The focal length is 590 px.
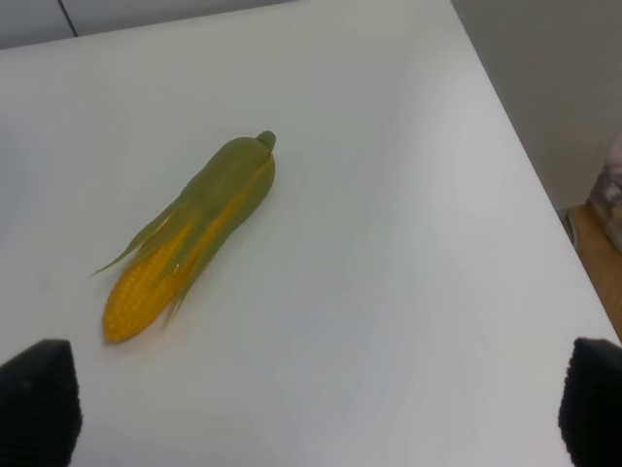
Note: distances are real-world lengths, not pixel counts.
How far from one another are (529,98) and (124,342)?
802 mm

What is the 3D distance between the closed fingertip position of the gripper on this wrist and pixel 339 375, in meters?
0.264

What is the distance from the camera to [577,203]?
127.1 centimetres

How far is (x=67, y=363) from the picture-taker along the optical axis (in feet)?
0.372

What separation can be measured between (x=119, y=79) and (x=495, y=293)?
40.7 centimetres

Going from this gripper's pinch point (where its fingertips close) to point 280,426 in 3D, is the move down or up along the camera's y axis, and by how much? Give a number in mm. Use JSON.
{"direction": "down", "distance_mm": 86}

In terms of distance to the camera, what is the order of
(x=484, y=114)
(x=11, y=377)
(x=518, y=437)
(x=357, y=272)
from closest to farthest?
(x=11, y=377) → (x=518, y=437) → (x=357, y=272) → (x=484, y=114)

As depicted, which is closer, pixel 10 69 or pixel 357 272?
pixel 357 272

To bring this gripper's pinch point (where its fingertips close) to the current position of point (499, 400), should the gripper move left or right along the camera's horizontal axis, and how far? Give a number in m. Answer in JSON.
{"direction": "right", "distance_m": 0.110}

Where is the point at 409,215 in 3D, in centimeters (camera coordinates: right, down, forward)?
(7.4, -1.4, 45.2)

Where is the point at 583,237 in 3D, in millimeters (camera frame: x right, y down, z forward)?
(618, 8, 1364)

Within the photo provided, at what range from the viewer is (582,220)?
1.393 meters

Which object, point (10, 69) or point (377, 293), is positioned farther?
point (10, 69)

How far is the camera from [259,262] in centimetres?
43.5

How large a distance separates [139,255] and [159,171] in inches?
4.54

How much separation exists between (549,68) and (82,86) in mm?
692

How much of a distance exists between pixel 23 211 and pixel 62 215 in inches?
1.35

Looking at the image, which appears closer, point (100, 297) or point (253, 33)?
point (100, 297)

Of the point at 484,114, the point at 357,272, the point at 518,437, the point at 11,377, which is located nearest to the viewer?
the point at 11,377

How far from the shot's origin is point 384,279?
41.8 centimetres

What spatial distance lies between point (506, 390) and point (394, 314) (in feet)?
0.275

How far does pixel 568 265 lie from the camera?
41.6 cm

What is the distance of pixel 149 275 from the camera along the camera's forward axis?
399 mm

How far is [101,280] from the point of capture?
1.437 ft

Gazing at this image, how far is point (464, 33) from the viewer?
586 millimetres

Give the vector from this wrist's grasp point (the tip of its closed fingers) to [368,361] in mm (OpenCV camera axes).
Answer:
(33, 52, 261)

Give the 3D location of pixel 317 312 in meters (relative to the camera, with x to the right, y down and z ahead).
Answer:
(0.003, 0.054, 0.406)
